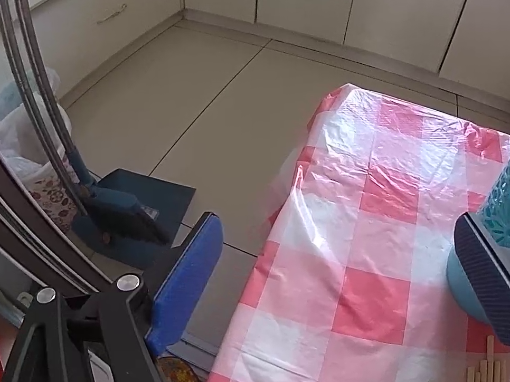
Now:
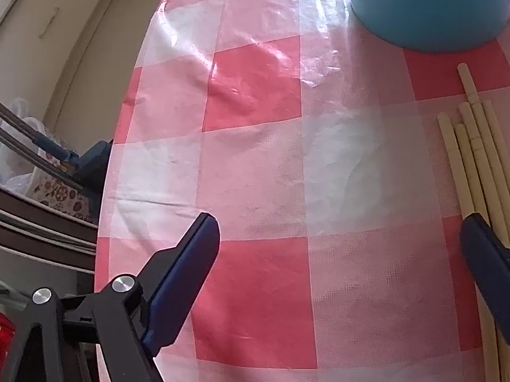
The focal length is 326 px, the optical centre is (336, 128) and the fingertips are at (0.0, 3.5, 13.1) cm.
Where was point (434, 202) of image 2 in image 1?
out of view
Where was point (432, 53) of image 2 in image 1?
[480, 323]
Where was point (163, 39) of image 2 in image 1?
[302, 229]
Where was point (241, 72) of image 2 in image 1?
[365, 295]
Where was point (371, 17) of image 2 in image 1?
[457, 289]
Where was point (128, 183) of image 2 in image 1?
[255, 343]
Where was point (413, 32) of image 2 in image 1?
[480, 313]
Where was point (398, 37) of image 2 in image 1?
[468, 308]
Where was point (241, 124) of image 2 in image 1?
[360, 336]
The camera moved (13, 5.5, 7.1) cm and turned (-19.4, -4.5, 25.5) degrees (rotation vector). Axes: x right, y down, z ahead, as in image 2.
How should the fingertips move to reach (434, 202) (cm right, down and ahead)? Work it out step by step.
Same point in image 1: out of view, so can't triangulate
Depth by eye ≈ 12.8 cm
Right of the camera ≈ 4.0 cm
Down from the camera ≈ 3.1 cm
From the fingertips = (right, down, depth) - fingertips = (4.0, 3.1, 12.8) - (0.0, 3.5, 13.1) = (4.0, -0.4, -0.3) cm
Would the fingertips close on that exact spot? maybe
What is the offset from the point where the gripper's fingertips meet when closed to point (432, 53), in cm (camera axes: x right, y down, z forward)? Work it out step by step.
Same point in image 1: (480, 323)
Lens distortion: too large to triangulate
Depth by eye ≈ 16.3 cm
Right of the camera ≈ 5.0 cm
Down from the camera ≈ -3.9 cm
From the fingertips = (right, down, depth) - fingertips = (5.0, -3.9, 16.3) - (0.0, 3.5, 13.1) = (5.0, -7.4, 3.2) cm
Would the fingertips close on that exact spot? no
